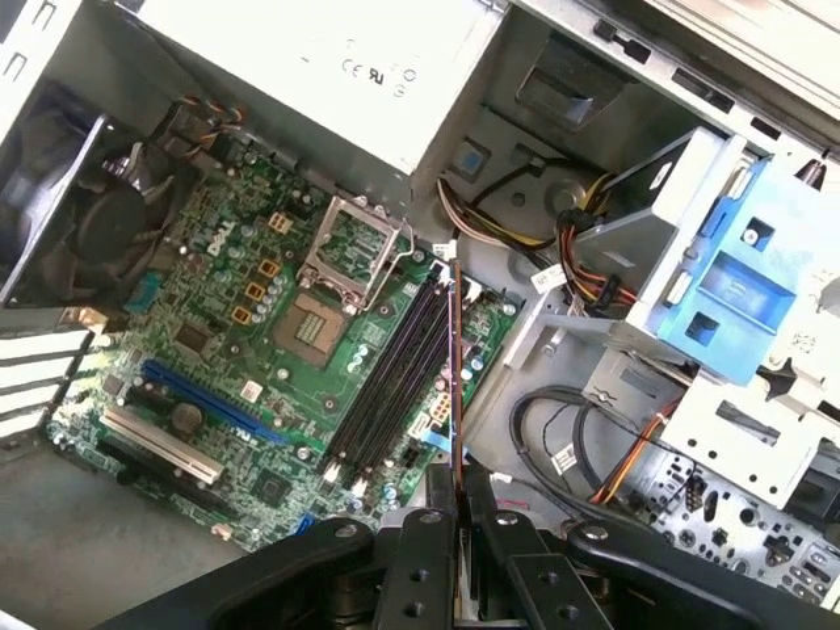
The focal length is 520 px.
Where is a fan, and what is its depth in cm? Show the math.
Location: (83, 250)
Endpoints: (23, 304), (119, 131)
Size in pixels = √((119 − 23)² + (304 − 131)²) = 198 px
Real size ≈ 8.6 cm
Depth = focal length × real size / size in pixels = 520 × 8.6 / 198 = 22.6 cm
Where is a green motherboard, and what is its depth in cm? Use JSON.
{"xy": [226, 320], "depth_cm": 35.5}
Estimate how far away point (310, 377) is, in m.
0.36
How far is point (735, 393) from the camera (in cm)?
21.4
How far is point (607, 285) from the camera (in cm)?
33.3
